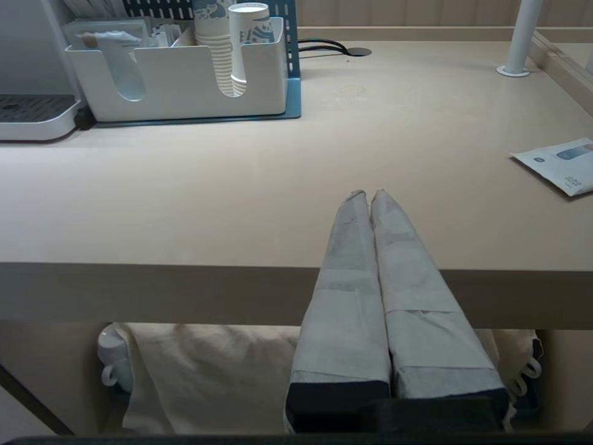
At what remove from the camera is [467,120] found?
1.823 ft

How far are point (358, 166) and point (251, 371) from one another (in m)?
0.42

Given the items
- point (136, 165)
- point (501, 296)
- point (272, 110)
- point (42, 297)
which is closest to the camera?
point (501, 296)

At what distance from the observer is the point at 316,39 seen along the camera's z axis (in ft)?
2.67

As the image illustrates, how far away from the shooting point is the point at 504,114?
56.7 centimetres

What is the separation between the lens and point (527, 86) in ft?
2.09

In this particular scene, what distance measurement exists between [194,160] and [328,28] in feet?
1.73

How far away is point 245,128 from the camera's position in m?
0.58

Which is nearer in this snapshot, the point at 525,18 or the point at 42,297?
the point at 42,297

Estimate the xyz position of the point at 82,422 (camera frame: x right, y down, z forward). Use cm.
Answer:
(-35.7, 33.6, 70.6)

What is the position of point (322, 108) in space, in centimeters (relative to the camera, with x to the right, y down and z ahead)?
(4.1, -17.3, 61.4)

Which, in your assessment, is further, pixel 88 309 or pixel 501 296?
pixel 88 309

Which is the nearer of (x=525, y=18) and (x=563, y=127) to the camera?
(x=563, y=127)

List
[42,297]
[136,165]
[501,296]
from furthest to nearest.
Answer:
[136,165], [42,297], [501,296]

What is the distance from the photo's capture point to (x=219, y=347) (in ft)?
2.27

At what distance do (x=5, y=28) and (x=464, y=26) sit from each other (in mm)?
801

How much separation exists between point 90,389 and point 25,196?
403 mm

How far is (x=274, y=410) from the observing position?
28.10 inches

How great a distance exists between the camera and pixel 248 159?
1.671 feet

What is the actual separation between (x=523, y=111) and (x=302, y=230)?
1.349 ft

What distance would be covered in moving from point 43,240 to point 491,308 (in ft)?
1.44

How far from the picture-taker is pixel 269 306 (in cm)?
39.9

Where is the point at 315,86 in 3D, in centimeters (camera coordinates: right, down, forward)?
(3.4, -22.8, 68.1)
